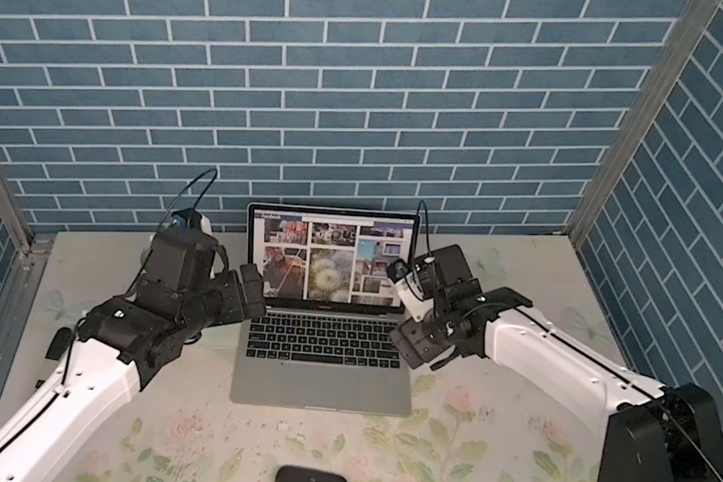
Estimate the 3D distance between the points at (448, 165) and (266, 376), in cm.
54.0
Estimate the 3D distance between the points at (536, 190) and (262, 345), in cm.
65.1
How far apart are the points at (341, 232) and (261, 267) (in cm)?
16.0
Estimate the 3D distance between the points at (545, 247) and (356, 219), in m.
0.494
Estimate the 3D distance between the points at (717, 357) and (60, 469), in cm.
92.7
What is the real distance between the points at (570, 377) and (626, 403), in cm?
5.6
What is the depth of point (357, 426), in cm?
95.9
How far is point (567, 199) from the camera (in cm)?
121.6
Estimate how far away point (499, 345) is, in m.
0.626
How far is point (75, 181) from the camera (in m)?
1.159
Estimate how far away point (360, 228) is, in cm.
101.4
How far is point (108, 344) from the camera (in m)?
0.529
